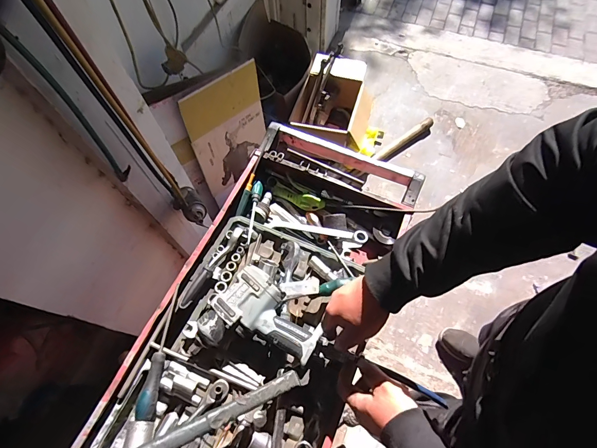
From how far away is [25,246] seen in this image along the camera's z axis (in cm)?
61.8

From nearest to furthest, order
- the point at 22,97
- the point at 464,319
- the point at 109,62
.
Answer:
1. the point at 22,97
2. the point at 109,62
3. the point at 464,319

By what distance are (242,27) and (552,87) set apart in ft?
5.867

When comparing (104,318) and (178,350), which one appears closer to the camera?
(178,350)

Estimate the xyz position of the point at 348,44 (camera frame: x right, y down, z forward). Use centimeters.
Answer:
(30.2, -109.4, 206.4)

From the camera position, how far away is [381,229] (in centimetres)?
76.3

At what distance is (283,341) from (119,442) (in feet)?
1.029

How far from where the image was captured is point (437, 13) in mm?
2314

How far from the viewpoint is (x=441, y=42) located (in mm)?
2173

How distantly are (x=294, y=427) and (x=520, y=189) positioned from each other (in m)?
0.493

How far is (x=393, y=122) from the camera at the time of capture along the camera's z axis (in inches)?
72.34

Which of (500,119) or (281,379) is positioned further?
(500,119)

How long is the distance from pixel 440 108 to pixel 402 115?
22.4cm

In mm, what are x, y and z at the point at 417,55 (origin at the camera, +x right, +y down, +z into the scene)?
(727, -1025, 2068)

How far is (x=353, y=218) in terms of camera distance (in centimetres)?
78.0

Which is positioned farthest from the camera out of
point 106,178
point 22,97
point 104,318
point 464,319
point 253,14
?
point 253,14

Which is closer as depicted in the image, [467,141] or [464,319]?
[464,319]

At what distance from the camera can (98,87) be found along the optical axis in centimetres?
57.7

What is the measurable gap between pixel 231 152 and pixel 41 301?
0.851 metres

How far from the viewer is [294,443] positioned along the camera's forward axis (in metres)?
0.564

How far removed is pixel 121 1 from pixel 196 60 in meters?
0.432

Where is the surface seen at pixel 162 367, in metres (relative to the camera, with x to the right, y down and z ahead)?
(-0.235, 0.248, 0.587)

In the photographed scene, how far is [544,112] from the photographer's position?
1.865 m
